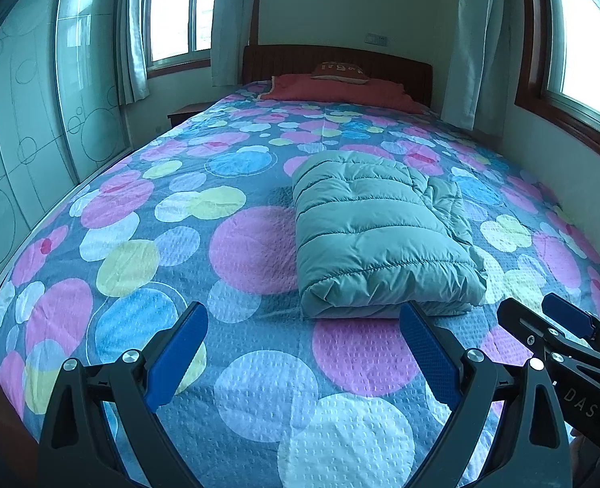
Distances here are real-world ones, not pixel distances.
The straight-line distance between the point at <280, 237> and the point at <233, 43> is 176 cm.
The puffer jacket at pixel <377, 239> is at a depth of 23 cm.
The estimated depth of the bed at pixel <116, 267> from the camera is 28 cm.
